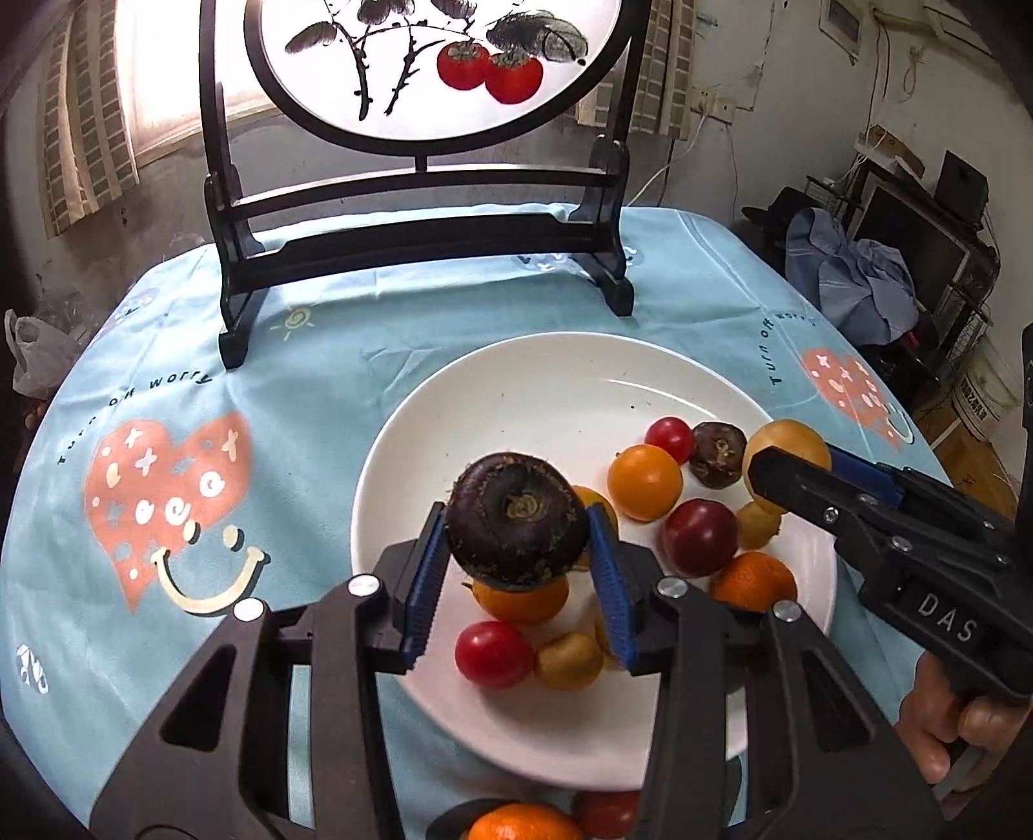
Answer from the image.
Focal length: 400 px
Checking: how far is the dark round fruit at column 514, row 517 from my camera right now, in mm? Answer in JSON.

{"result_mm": 108}

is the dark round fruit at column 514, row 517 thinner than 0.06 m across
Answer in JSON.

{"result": true}

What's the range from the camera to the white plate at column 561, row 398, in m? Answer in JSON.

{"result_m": 0.250}

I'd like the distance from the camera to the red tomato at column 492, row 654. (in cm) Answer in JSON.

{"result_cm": 12.7}

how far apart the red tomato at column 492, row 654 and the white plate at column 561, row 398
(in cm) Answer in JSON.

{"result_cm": 16.1}

